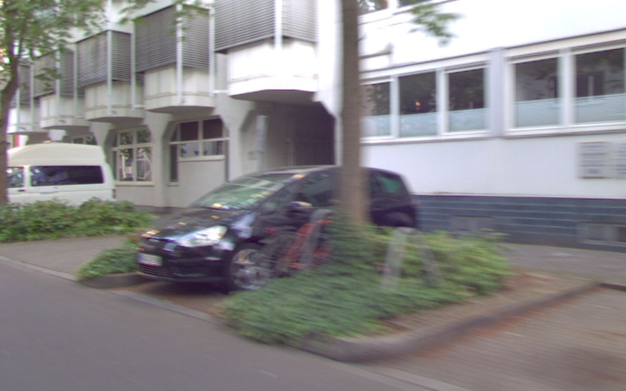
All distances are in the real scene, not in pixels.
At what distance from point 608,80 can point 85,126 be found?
20.3 meters

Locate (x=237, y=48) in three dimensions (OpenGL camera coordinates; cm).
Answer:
(-195, 374, -1592)

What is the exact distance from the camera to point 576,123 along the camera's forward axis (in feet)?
33.8

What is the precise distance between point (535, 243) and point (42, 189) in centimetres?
1399

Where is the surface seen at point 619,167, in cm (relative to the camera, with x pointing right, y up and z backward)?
(515, 44, -962)

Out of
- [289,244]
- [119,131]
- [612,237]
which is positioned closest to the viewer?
[289,244]

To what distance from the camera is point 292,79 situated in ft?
49.1

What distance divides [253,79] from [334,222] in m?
9.61

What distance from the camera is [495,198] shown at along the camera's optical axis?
1148 centimetres

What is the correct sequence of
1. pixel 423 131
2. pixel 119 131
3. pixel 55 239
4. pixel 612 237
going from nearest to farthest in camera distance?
pixel 612 237
pixel 423 131
pixel 55 239
pixel 119 131

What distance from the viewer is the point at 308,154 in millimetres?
18842

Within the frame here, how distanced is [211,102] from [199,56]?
4.49 ft

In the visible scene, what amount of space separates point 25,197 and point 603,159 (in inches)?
605

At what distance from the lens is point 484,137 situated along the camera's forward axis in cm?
1166

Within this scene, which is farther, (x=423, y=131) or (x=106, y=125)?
(x=106, y=125)

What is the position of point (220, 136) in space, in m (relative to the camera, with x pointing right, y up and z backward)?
(-2.82, 1.82, -19.32)

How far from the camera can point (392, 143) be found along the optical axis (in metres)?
13.5

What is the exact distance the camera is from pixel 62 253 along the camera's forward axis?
13.0 meters

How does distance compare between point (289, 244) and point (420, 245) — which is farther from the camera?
point (289, 244)

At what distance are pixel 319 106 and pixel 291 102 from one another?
1195 mm

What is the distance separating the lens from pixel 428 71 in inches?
496

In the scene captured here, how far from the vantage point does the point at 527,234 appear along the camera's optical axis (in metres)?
11.0
